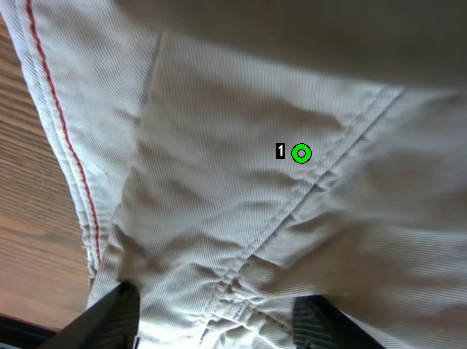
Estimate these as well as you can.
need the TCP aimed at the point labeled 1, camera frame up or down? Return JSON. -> {"estimate": "up"}
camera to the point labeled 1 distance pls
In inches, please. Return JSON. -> {"estimate_in": 2.8}
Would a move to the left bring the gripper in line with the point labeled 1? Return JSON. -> {"estimate": false}
